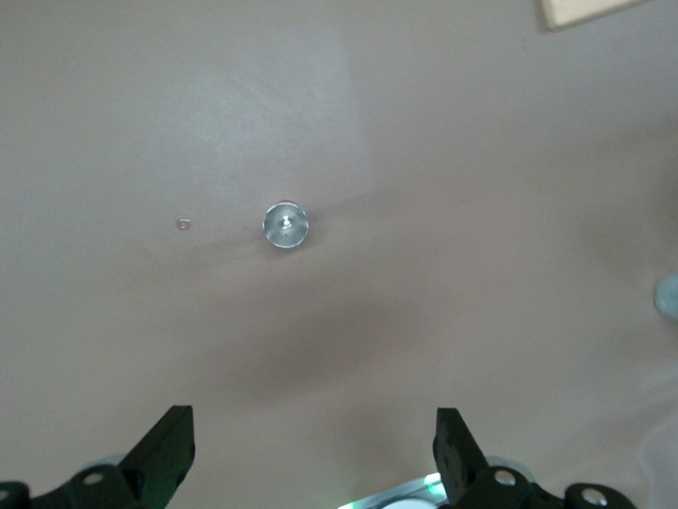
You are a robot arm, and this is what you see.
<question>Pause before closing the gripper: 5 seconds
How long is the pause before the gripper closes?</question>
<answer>The pause before the gripper closes is 5 seconds.</answer>
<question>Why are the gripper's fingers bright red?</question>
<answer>The gripper's fingers aren't red; they are black.</answer>
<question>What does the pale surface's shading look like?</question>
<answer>It is mostly plain, with soft darker shadows and a faint lighter patch.</answer>
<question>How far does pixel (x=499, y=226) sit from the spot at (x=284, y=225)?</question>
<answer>32.9 cm</answer>
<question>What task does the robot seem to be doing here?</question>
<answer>Possibly reaching for a small object</answer>
